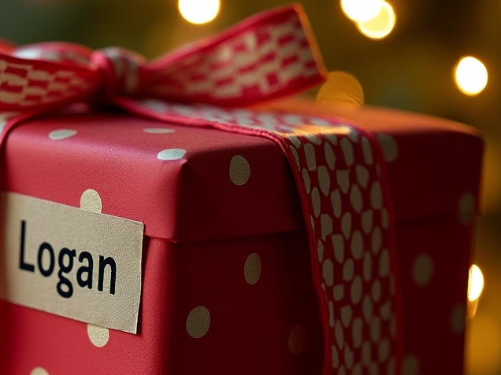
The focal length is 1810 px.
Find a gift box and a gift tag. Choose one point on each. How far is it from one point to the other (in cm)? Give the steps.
Gift box: pixel (64, 244), depth ≈ 62.1 cm
Gift tag: pixel (71, 262), depth ≈ 61.9 cm
Gap across the image ≈ 0.7 cm
Depth gap = 62.1 - 61.9 = 0.2 cm
Total distance = sqrt(gap across the image^2 + depth gap^2) = sqrt(0.7^2 + 0.2^2) = 0.7 cm
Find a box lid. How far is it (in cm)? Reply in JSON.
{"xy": [120, 158], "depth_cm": 60.3}
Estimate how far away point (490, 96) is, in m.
0.793
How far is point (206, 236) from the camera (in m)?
0.599
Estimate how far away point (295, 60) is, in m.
0.673
